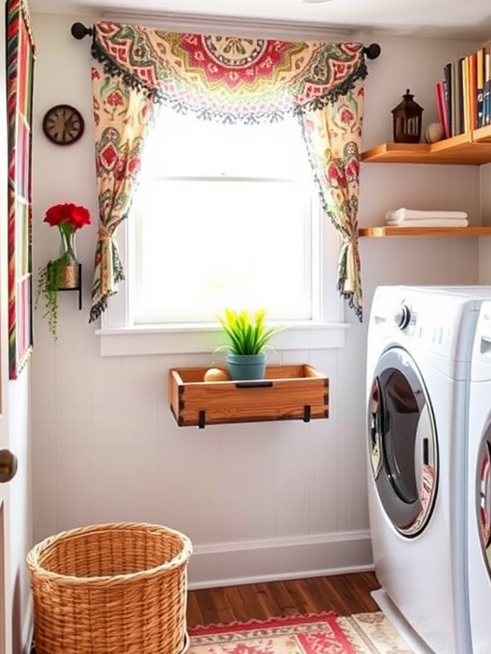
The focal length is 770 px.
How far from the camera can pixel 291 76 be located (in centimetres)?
296

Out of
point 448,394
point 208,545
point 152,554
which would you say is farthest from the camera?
point 208,545

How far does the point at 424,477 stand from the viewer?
7.85 ft

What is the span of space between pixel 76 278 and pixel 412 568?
1532 mm

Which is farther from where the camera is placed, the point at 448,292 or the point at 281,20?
the point at 281,20

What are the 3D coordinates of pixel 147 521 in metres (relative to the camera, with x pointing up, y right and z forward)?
(-0.76, -0.38, 3.07)

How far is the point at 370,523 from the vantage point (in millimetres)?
3030

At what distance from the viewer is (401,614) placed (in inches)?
110

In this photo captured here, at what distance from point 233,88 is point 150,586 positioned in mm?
1803

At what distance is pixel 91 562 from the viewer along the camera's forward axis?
8.65 feet

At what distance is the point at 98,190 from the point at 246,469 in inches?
49.0

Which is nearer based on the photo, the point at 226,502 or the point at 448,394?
the point at 448,394

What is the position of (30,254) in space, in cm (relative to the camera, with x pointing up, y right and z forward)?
(26, -76, 277)

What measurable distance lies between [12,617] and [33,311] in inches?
44.3

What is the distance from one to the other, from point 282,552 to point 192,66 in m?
1.96

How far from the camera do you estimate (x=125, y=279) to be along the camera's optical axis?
2990mm

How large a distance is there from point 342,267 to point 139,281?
812mm

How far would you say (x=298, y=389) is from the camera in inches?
110

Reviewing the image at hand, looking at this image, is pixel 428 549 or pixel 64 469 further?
pixel 64 469

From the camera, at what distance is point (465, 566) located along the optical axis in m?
2.22

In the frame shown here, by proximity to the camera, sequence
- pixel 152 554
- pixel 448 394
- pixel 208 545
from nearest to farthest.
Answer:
pixel 448 394 < pixel 152 554 < pixel 208 545

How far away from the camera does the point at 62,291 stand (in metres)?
2.94

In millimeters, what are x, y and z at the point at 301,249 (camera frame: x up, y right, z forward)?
(325, 232, 3209)
